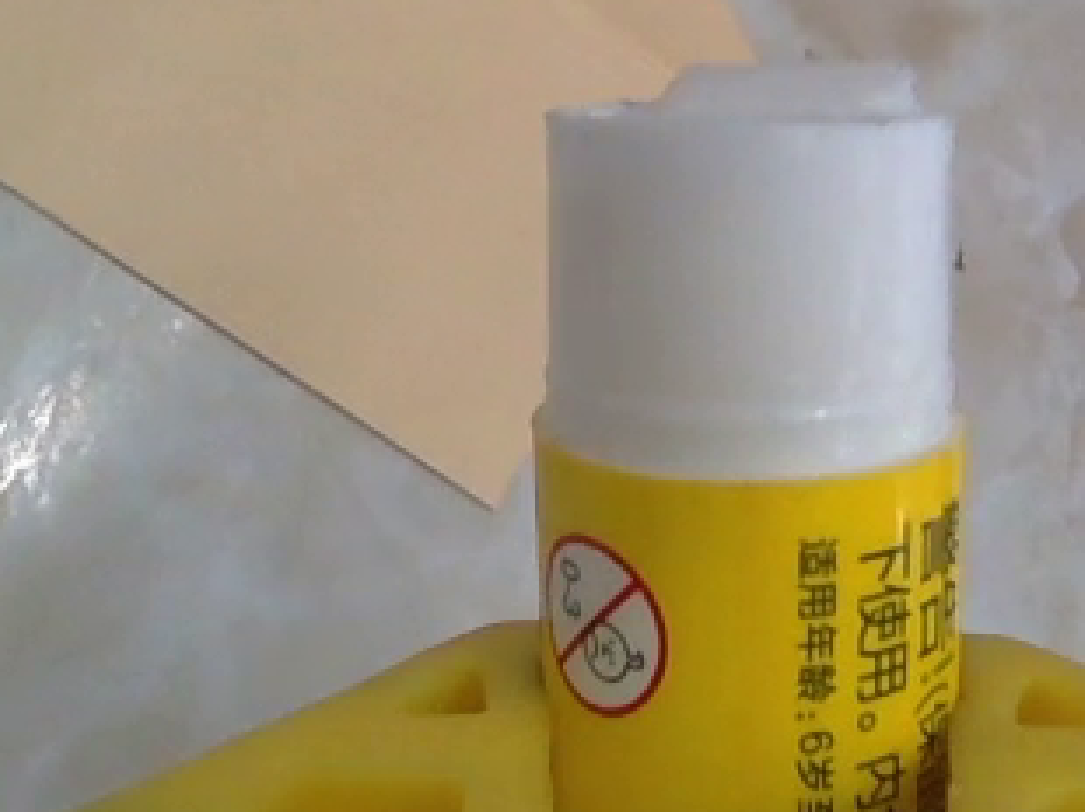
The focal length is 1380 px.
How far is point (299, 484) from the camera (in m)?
0.260
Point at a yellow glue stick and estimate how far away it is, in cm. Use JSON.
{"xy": [750, 393], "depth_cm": 7.1}
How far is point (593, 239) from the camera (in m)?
0.075
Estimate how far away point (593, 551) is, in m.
0.075
